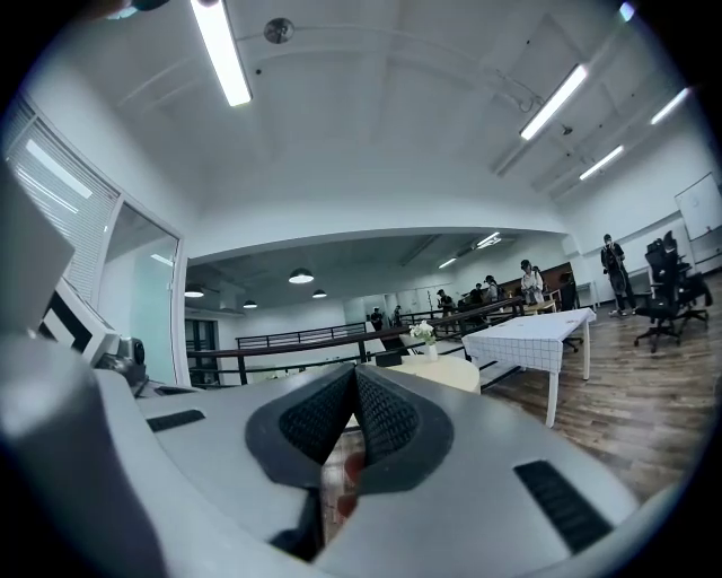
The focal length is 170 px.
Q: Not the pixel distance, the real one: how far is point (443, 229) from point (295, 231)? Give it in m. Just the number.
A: 1.84
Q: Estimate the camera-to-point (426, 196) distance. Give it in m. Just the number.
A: 2.05
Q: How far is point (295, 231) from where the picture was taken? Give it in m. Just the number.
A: 1.74
